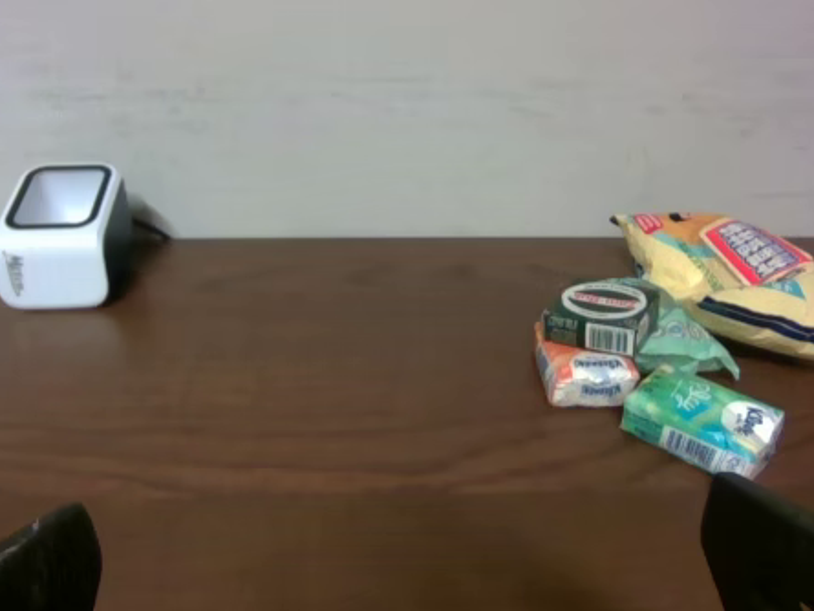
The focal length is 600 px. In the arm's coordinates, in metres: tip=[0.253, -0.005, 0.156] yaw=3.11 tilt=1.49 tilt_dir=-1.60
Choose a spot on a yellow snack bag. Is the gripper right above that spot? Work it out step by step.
Yellow snack bag: pixel (752, 289)
Going straight down, the gripper lands: below the picture
Offset right in the picture ≈ 0.247 m
Offset up in the picture ≈ 0.292 m
Picture right, in the arm's axes = (cos(yaw), sin(yaw)) = (cos(3.11), sin(3.11)) = (-1.000, 0.032)
Picture up, in the arm's axes = (-sin(yaw), cos(yaw)) = (-0.032, -1.000)
Move = offset right × picture right + offset up × picture up = 0.247 × (-1.000, 0.032) + 0.292 × (-0.032, -1.000) = (-0.256, -0.284) m
Goal = tip + move = (0.253, -0.005) + (-0.256, -0.284) = (-0.003, -0.289) m
Distance to move = √((-0.256)² + (-0.284)²) = 0.382 m
Lined up (within 0.02 m)? 0.382 ≥ 0.02, so no
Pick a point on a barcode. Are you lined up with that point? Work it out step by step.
Barcode: pixel (701, 454)
Going straight down, the gripper lands: below the picture
Offset right in the picture ≈ 0.178 m
Offset up in the picture ≈ 0.187 m
Picture right, in the arm's axes = (cos(yaw), sin(yaw)) = (cos(3.11), sin(3.11)) = (-1.000, 0.032)
Picture up, in the arm's axes = (-sin(yaw), cos(yaw)) = (-0.032, -1.000)
Move = offset right × picture right + offset up × picture up = 0.178 × (-1.000, 0.032) + 0.187 × (-0.032, -1.000) = (-0.184, -0.181) m
Goal = tip + move = (0.253, -0.005) + (-0.184, -0.181) = (0.069, -0.186) m
Distance to move = √((-0.184)² + (-0.181)²) = 0.258 m
Lined up (within 0.02 m)? 0.258 ≥ 0.02, so no
